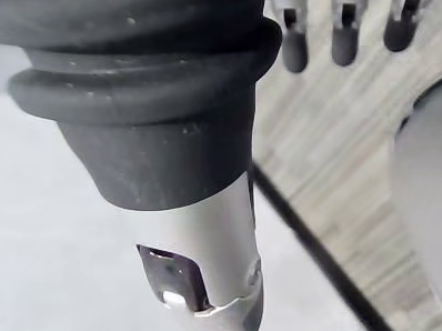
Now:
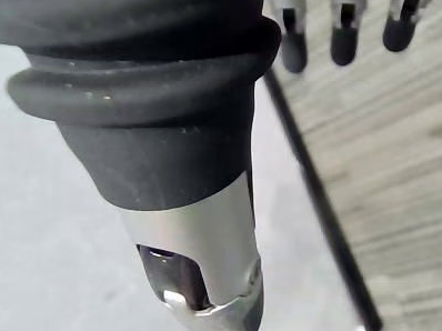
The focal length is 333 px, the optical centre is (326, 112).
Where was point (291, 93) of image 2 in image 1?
[271, 166]
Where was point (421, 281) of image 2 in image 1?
[432, 306]
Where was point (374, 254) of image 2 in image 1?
[386, 292]
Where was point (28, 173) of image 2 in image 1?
[50, 323]
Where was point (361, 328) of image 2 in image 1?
out of view
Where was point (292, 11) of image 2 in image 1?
on the gripper
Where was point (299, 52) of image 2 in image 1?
on the gripper
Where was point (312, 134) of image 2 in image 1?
[299, 197]
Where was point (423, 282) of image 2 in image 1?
[434, 306]
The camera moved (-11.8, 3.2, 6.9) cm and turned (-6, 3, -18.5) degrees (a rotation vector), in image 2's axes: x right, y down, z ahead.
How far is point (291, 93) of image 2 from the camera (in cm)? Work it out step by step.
Match in image 1: (271, 166)
Lens distortion: small
Corrected for the turn = (271, 166) rotated by (6, -3, 18.5) degrees = (245, 109)
Disparity in x = 245 - 291 = -46 px
Pixels from centre = 245 - 326 = -81 px
Depth = (focal length * move right - pixels from centre * move ahead) / disparity = (333 * (-11.8) - (-81) * 6.9) / (-46) = (-3929.4 - (-558.9)) / (-46) = -3370.5 / (-46) = 73.3 cm
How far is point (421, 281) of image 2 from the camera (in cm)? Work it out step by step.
Match in image 1: (432, 306)
Lens distortion: small
Corrected for the turn = (432, 306) rotated by (6, -3, 18.5) degrees = (351, 280)
Disparity in x = 351 - 421 = -70 px
Pixels from centre = 351 - 326 = 25 px
Depth = (focal length * move right - pixels from centre * move ahead) / disparity = (333 * (-11.8) - 25 * 6.9) / (-70) = (-3929.4 - 172.5) / (-70) = -4101.9 / (-70) = 58.6 cm
